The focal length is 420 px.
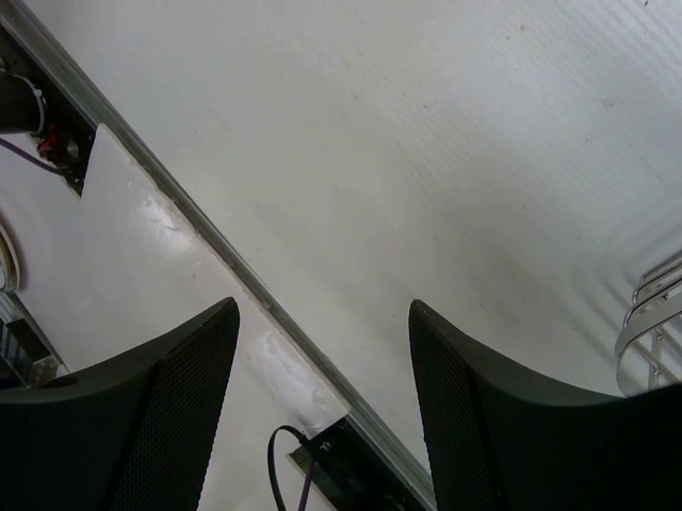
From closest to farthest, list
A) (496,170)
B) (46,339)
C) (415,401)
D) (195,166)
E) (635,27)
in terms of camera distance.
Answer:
(635,27) < (496,170) < (415,401) < (195,166) < (46,339)

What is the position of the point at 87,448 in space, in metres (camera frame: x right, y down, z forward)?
(-0.037, 0.028, 0.061)

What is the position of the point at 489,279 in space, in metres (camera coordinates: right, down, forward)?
(0.105, 0.012, 0.295)

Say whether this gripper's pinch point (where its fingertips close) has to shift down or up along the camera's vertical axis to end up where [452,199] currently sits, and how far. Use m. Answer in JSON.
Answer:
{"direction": "up", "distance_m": 0.060}

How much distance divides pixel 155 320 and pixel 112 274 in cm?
8.9

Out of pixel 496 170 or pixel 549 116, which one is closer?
pixel 549 116

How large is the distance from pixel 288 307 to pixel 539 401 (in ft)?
1.163

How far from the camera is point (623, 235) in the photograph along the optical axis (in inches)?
9.65

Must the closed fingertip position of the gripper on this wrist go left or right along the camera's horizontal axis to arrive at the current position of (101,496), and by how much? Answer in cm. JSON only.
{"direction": "left", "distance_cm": 3.4}

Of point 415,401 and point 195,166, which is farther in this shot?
point 195,166

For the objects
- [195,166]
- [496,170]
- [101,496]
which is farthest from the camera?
[195,166]

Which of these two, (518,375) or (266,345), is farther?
(266,345)

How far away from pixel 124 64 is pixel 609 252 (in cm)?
45.6

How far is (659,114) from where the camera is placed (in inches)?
8.63

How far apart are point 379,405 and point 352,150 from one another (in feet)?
0.755

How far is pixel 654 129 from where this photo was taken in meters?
0.222

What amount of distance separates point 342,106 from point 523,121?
127 mm

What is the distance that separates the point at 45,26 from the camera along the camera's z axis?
457 mm

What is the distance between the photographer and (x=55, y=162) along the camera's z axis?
51.6cm

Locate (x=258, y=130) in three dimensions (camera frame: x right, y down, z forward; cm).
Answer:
(-7.1, -11.2, 35.5)

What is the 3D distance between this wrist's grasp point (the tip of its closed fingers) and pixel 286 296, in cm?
25.8

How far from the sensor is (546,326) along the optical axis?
28.5cm

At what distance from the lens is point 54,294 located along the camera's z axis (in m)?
0.663

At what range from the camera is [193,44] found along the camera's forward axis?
361mm

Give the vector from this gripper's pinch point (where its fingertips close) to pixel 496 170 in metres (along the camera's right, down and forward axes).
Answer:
(0.107, -0.076, 0.120)

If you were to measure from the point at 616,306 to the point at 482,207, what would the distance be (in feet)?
0.339

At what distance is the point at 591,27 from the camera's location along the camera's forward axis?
221 millimetres
